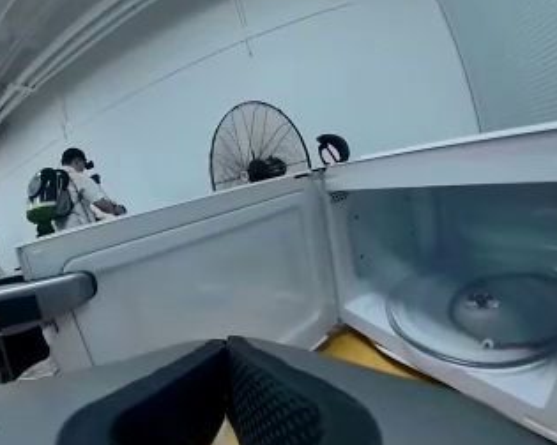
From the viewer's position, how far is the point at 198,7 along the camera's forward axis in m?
1.871

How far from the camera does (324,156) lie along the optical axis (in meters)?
1.324

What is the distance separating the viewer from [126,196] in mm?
2433

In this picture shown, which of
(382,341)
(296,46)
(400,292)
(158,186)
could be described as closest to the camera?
(382,341)

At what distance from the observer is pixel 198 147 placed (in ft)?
7.008

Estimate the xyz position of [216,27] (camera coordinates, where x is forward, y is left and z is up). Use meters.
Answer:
(1.884, 0.471, 1.653)

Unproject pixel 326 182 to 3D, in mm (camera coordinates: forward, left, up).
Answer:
(367, -66, 54)

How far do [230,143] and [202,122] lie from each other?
2.840 ft

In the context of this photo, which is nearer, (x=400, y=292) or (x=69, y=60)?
(x=400, y=292)

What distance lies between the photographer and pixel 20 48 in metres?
1.833

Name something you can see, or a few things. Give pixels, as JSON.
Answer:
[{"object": "glass turntable", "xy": [490, 306]}]

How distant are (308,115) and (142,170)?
162.7 centimetres

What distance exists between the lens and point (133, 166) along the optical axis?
92.29 inches

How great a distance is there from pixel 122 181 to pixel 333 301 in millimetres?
2657

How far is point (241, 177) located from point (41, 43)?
3073mm

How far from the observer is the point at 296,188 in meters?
0.354

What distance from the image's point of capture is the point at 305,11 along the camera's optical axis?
170.0 centimetres

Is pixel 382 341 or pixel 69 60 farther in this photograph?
pixel 69 60
